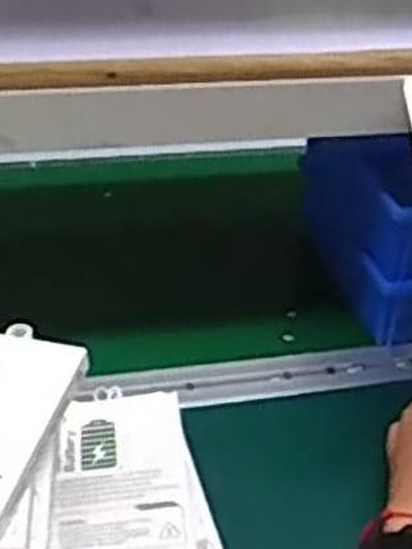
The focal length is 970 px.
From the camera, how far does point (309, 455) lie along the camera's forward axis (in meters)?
0.579

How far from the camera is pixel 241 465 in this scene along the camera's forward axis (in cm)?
57.3

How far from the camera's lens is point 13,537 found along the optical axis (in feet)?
1.338

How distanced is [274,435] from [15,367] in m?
0.193

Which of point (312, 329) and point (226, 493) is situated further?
point (312, 329)

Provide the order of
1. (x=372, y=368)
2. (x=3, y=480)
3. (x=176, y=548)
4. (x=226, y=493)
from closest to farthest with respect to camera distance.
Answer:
(x=3, y=480)
(x=176, y=548)
(x=226, y=493)
(x=372, y=368)

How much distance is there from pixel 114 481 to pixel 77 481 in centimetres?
2.0

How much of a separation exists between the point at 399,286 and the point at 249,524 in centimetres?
21.1

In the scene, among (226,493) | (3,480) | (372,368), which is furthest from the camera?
(372,368)

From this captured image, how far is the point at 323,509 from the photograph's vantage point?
543 mm

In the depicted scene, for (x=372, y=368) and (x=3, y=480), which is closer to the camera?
(x=3, y=480)

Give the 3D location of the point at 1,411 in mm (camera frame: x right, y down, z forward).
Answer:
(-91, 61, 445)

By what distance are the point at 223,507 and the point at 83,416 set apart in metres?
0.097

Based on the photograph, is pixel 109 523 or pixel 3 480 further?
pixel 109 523

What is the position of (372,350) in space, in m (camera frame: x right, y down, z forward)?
(0.120, 0.055, 0.694)

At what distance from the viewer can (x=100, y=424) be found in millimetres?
570

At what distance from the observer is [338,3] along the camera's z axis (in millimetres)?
788

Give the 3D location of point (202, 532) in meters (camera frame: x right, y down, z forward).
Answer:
(-0.001, 0.142, 0.540)

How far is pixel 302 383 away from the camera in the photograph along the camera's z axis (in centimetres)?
67.2

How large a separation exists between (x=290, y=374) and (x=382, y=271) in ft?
0.316

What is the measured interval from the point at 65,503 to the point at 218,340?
0.210m

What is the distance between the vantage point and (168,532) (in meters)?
0.507

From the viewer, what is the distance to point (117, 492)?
528mm
